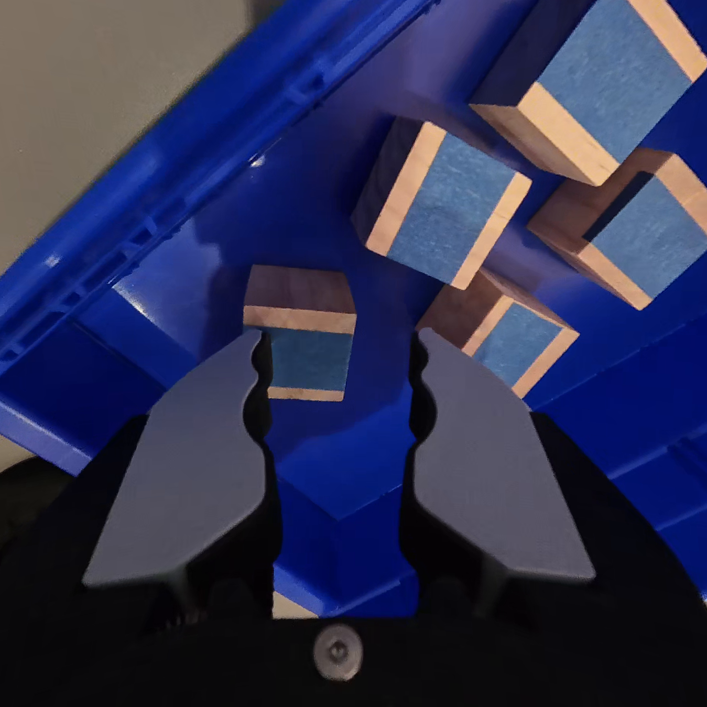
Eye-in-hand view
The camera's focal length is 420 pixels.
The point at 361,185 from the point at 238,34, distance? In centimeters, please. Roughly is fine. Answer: Approx. 6 cm
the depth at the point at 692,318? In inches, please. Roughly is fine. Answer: Approx. 8 in
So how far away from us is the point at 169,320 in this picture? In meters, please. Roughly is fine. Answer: Approx. 0.18 m
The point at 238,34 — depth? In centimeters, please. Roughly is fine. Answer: Approx. 13 cm
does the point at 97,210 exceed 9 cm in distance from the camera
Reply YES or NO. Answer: NO
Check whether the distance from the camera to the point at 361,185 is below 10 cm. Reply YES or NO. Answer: NO
